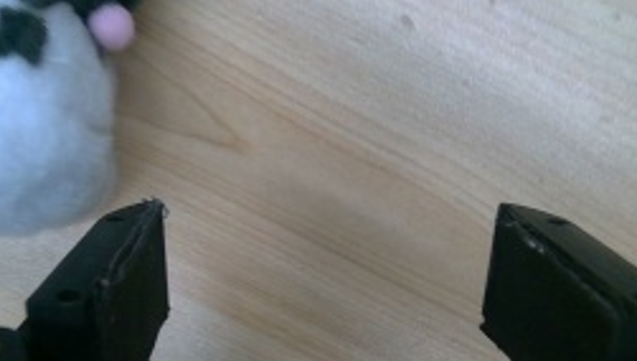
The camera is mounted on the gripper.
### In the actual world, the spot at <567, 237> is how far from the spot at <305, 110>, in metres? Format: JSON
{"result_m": 0.076}

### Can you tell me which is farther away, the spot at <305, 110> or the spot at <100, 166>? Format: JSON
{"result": "spot at <305, 110>"}

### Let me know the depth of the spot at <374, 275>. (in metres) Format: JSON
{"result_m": 0.146}

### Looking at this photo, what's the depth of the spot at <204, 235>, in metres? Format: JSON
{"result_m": 0.143}

